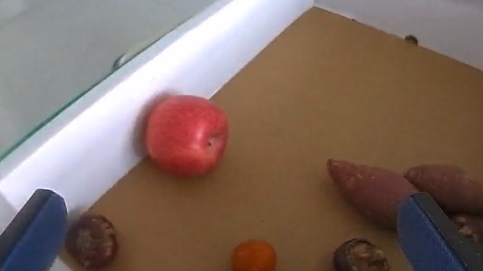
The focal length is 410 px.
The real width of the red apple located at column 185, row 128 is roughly 6.6 cm.
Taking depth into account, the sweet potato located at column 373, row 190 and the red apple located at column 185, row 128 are 15.5 cm apart.
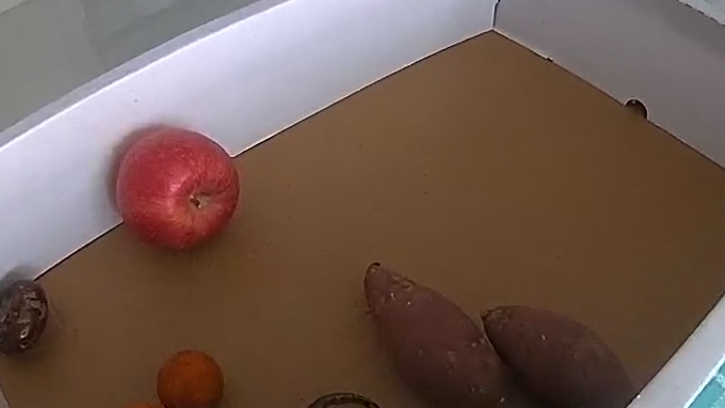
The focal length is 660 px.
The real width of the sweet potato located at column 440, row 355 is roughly 4.2 cm.
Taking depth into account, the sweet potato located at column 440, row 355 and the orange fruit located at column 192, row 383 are 11.6 cm apart.
